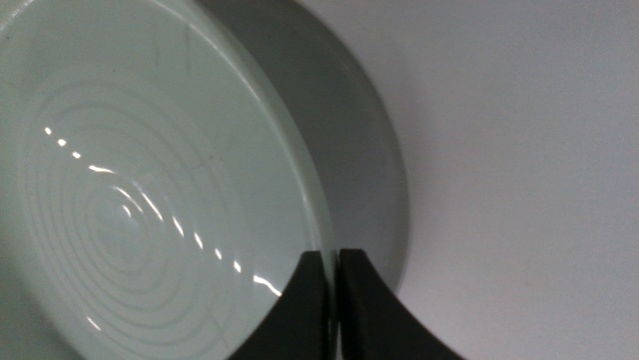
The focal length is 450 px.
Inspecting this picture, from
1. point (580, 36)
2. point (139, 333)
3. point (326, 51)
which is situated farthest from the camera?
point (139, 333)

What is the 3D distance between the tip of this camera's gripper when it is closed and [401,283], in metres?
0.07

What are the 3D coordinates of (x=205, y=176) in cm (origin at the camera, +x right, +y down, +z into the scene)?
(-3.9, -0.2, 16.2)

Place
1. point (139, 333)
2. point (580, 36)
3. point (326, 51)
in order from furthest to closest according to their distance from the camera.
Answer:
point (139, 333) > point (326, 51) > point (580, 36)

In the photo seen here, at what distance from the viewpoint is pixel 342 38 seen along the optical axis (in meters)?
0.17

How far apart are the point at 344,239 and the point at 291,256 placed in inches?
1.15

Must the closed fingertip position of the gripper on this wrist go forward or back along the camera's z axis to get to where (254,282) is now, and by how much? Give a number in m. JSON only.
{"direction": "forward", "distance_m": 0.048}

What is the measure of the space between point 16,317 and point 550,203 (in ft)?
0.74

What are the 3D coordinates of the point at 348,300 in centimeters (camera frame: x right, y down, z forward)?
(0.8, 2.5, 9.5)

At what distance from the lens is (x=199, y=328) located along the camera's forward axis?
180 mm

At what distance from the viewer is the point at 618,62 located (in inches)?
5.62

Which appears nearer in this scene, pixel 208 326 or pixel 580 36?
pixel 580 36

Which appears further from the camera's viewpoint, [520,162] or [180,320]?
[180,320]

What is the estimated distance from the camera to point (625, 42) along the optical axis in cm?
14.1

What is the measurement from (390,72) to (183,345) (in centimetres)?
13.5

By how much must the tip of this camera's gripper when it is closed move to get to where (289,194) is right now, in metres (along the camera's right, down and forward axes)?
(-0.016, -0.028, 0.037)

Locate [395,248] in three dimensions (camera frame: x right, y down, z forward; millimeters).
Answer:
(33, 26, 178)

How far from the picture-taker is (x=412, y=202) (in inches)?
6.75

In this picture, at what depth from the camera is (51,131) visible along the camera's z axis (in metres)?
0.18

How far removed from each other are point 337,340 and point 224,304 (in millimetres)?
67

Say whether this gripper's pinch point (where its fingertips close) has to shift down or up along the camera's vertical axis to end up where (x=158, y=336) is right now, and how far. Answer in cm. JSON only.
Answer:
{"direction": "down", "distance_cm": 3.1}

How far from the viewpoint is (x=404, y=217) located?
0.570ft

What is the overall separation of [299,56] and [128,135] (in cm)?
7.0

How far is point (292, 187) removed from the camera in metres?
0.16

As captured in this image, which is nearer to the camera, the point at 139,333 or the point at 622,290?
the point at 622,290

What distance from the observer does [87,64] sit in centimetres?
16.5
